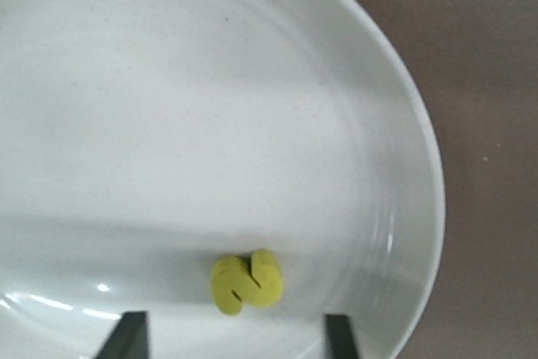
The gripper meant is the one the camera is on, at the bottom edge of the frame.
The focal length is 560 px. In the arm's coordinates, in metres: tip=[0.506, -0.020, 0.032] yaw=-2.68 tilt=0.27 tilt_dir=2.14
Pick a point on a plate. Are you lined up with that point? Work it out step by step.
Plate: at (87, 89)
Going straight down, the gripper lands at: (239, 292)
Offset right in the picture ~ -0.043 m
Offset up in the picture ~ 0.069 m
Picture right, in the arm's axes = (cos(yaw), sin(yaw)) = (cos(-2.68), sin(-2.68)) = (-0.895, -0.445)
Picture up, in the arm's axes = (-sin(yaw), cos(yaw)) = (0.445, -0.895)
Move = offset right * picture right + offset up * picture up = -0.043 * (-0.895, -0.445) + 0.069 * (0.445, -0.895) = (0.069, -0.043) m
Target = tip + move = (0.506, -0.020) + (0.069, -0.043) = (0.575, -0.063) m
Length of the move = sqrt(0.069**2 + (-0.043)**2) = 0.081 m
Lined up (within 0.02 m)? 0.081 >= 0.02, so no
